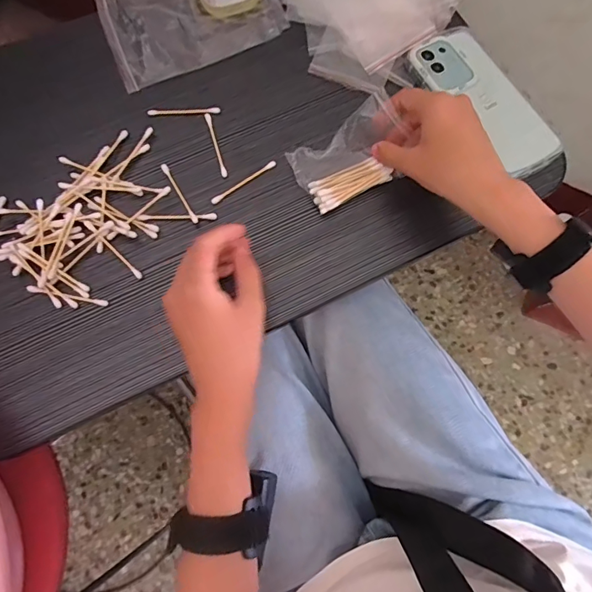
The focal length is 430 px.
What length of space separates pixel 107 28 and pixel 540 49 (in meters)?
0.56

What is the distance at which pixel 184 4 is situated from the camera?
449 mm

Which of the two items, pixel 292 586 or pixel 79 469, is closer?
pixel 292 586

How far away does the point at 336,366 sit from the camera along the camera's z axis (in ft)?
1.32

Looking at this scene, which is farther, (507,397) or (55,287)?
(507,397)

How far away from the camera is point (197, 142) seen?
1.327ft

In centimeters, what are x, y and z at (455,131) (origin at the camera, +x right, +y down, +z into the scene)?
(12.1, -12.5, 32.4)

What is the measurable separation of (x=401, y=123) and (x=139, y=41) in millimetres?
276

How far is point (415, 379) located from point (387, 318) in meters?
0.06

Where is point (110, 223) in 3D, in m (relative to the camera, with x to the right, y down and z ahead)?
(-0.162, -0.063, 0.374)

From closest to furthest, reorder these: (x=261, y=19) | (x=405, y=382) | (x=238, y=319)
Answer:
(x=238, y=319), (x=405, y=382), (x=261, y=19)

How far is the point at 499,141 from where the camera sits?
0.41 m

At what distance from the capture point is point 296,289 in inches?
14.69

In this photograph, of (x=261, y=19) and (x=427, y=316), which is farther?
(x=427, y=316)

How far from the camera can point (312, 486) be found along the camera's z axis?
0.38 metres

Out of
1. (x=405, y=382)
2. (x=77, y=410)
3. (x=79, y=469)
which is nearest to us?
(x=77, y=410)

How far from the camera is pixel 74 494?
30.48 inches

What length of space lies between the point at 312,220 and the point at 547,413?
0.71 m

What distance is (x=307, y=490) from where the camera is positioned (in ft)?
1.23

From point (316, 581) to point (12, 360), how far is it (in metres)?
0.30

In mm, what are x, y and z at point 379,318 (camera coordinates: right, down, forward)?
(77, 21, 399)

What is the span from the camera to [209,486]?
0.906 feet

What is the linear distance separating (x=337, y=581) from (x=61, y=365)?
0.923 feet
